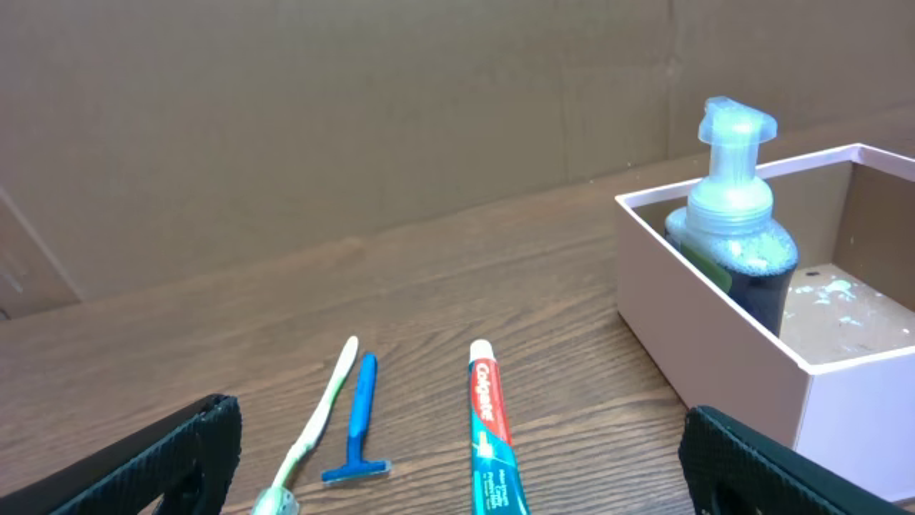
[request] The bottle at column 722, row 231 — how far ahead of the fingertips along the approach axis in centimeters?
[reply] Still 16.5 centimetres.
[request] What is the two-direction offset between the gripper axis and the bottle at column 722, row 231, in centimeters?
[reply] You'd move 14.5 centimetres right and 2.6 centimetres down.
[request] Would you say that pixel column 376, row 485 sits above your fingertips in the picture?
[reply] No.
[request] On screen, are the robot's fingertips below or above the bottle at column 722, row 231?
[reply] In the picture, the robot's fingertips are below the bottle at column 722, row 231.
